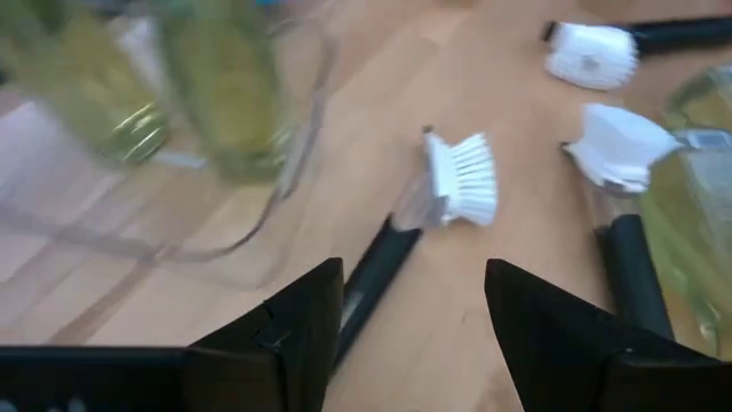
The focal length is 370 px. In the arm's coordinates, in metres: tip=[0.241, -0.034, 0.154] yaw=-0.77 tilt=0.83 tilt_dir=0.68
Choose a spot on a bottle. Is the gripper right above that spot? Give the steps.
Bottle: at (64, 61)
Where the gripper would land: (353, 347)
Offset right in the picture ≈ -0.203 m
Offset up in the picture ≈ 0.164 m
Picture right, in the arm's axes = (cos(yaw), sin(yaw)) = (cos(-0.77), sin(-0.77)) = (0.718, -0.696)
Picture up, in the arm's axes = (-sin(yaw), cos(yaw)) = (0.696, 0.718)
Move = offset right · picture right + offset up · picture up = -0.203 · (0.718, -0.696) + 0.164 · (0.696, 0.718) = (-0.032, 0.259) m
Target = tip + move = (0.241, -0.034) + (-0.032, 0.259) = (0.209, 0.225) m
Length of the move = √((-0.032)² + 0.259²) = 0.261 m
Lined up (within 0.02 m)? 0.261 ≥ 0.02, so no
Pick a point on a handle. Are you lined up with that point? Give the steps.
Handle: at (621, 238)
Where the gripper would land: (353, 347)
Offset right in the picture ≈ 0.199 m
Offset up in the picture ≈ 0.076 m
Picture right, in the arm's axes = (cos(yaw), sin(yaw)) = (cos(-0.77), sin(-0.77)) = (0.718, -0.696)
Picture up, in the arm's axes = (-sin(yaw), cos(yaw)) = (0.696, 0.718)
Move = offset right · picture right + offset up · picture up = 0.199 · (0.718, -0.696) + 0.076 · (0.696, 0.718) = (0.196, -0.084) m
Target = tip + move = (0.241, -0.034) + (0.196, -0.084) = (0.437, -0.118) m
Length of the move = √(0.196² + (-0.084)²) = 0.213 m
Lined up (within 0.02 m)? 0.213 ≥ 0.02, so no
